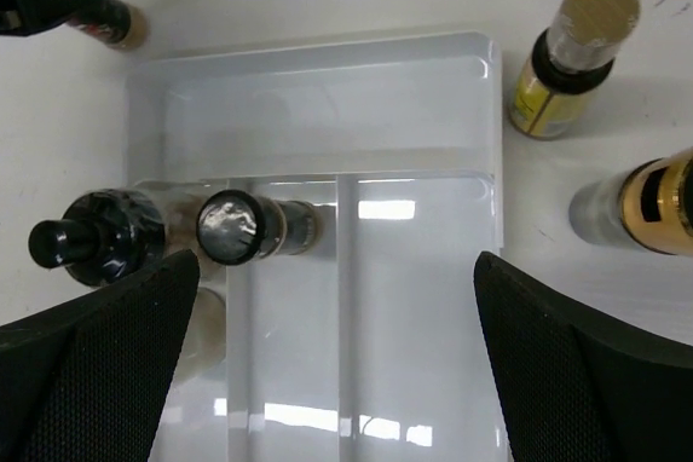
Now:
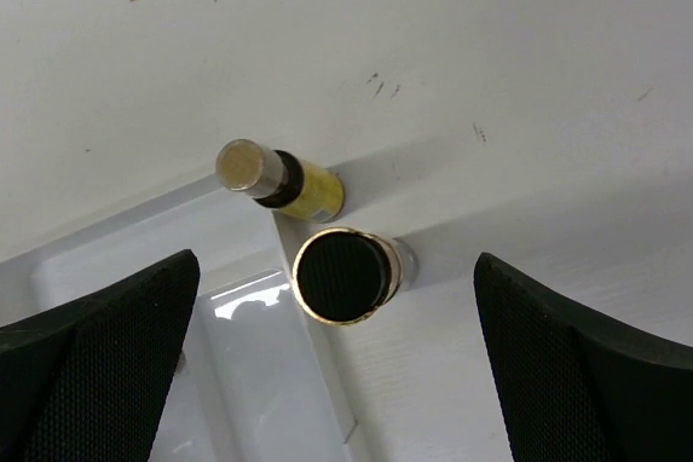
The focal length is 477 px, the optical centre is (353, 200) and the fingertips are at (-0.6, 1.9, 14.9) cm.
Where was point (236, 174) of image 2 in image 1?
[591, 22]
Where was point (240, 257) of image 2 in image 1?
[425, 146]
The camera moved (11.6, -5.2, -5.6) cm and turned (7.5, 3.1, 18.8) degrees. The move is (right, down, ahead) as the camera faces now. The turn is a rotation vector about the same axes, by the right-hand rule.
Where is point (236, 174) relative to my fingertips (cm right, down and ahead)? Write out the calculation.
In image 1: (591, 22)
Lens distortion: small
Corrected for the turn = (591, 22) rotated by (-7.5, -3.1, -18.8) degrees = (495, 35)
Disparity in x = 495 - 236 = 259 px
Pixels from centre = 495 - 353 = 142 px
Depth = (focal length · move right - pixels from centre · move ahead) / disparity = (477 · 11.6 - 142 · (-5.6)) / 259 = (5533.2 - (-795.2)) / 259 = 6328.4 / 259 = 24.4 cm
Right of the camera = (x - centre x) · depth / focal length = (236 - 353) · 24.4 / 477 = -6.0 cm
Down from the camera = (y - centre y) · depth / focal length = (174 - 200) · 24.4 / 477 = -1.3 cm
From the fingertips = (right, down, depth) - fingertips = (-6.0, -1.3, 24.4) - (-0.6, 1.9, 14.9) = (-5.4, -3.2, 9.5) cm
Is that point where the fingertips would close? no
